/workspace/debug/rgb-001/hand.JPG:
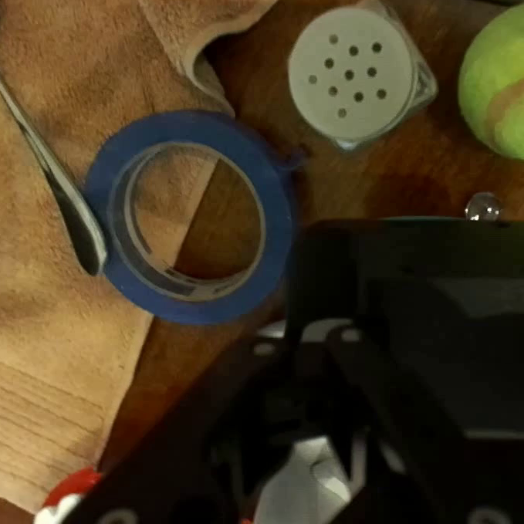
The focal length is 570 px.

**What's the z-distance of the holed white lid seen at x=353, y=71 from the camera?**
Roughly 17.7 cm.

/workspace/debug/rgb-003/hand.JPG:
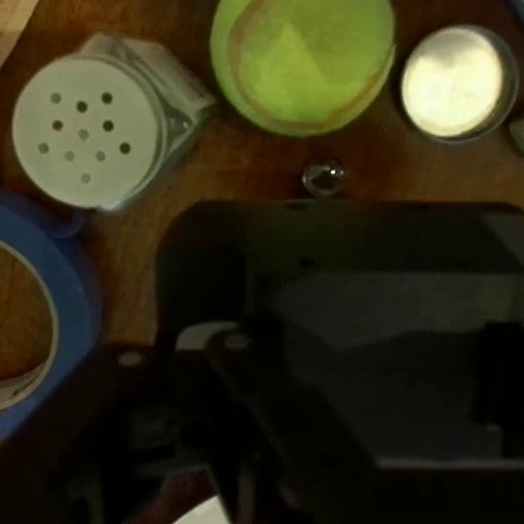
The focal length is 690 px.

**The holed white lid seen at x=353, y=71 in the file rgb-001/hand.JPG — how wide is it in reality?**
Roughly 3.9 cm.

